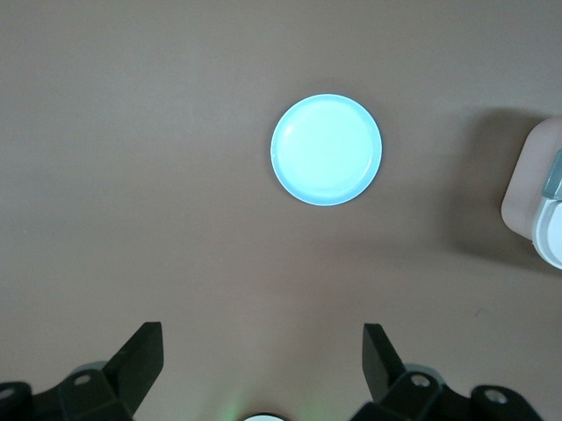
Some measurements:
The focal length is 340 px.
need width of the blue plate
(A) 5 inches (B) 7 inches (C) 3 inches (D) 12 inches
Answer: B
